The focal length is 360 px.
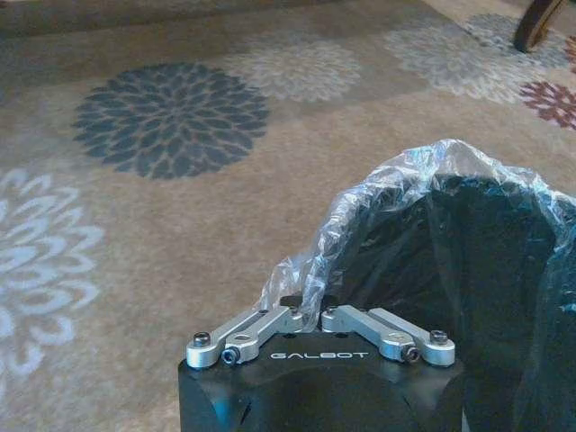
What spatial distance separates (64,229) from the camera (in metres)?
0.524

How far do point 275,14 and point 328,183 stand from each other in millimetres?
671

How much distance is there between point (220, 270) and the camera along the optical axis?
20.04 inches

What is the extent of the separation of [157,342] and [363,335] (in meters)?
0.370

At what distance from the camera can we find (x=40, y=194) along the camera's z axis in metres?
0.557

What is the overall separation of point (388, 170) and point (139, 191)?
1.555 ft

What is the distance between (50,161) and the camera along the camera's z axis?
0.601 meters

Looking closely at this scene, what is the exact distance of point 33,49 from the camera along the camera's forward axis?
2.611 feet

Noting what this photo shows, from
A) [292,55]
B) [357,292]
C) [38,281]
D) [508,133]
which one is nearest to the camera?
[357,292]

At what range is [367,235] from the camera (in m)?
0.214

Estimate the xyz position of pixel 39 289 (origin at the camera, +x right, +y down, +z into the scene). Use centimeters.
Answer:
(-33.1, 9.0, 46.5)

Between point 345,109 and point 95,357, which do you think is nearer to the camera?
point 95,357

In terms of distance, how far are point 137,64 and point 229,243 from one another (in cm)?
53.8

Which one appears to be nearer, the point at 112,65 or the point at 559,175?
the point at 559,175

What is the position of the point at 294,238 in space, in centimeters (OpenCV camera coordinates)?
(0.8, 2.7, 55.6)

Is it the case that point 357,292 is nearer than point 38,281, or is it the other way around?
point 357,292

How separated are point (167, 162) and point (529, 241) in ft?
1.834

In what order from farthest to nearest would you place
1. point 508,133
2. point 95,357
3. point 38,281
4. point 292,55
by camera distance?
point 292,55 > point 508,133 > point 38,281 > point 95,357

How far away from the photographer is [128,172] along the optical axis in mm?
603

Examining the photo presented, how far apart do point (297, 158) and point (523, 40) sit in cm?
85.4

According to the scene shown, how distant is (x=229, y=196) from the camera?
594 millimetres

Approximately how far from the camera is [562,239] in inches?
8.34

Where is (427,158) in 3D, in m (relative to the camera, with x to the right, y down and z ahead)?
(0.088, -0.039, 0.224)
